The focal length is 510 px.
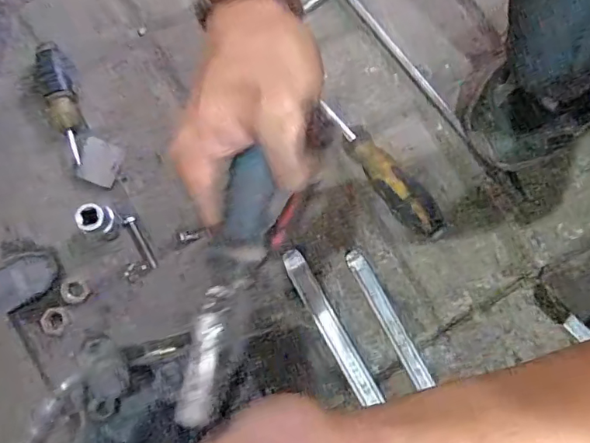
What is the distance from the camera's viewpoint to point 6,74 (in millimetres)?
550

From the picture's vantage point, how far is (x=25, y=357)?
1.604ft

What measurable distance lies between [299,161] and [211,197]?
0.150 feet

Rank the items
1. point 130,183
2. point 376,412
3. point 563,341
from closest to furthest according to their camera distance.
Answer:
point 376,412 → point 563,341 → point 130,183

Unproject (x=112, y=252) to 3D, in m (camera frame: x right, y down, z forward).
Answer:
(-0.180, 0.030, 0.518)

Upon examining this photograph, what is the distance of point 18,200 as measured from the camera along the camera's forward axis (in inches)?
21.00

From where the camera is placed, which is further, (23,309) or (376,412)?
(23,309)

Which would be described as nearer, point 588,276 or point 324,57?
point 588,276

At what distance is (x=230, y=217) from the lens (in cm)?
25.0

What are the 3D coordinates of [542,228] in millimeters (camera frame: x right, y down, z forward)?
(251, 7, 501)

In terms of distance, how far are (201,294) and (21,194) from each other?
21.1 cm

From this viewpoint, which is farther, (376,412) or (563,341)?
(563,341)

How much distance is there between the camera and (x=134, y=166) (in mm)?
533

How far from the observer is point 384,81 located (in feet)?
1.772

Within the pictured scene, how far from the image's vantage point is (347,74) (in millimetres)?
541

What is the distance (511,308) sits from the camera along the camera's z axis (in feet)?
1.612

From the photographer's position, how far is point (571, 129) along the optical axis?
0.473m

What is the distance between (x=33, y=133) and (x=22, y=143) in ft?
0.049

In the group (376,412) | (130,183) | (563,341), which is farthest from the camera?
(130,183)

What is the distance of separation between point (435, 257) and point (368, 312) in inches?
3.50

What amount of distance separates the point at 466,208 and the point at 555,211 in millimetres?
89

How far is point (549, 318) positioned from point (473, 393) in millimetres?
272

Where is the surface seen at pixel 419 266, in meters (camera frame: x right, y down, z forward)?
(0.126, 0.045, 0.508)
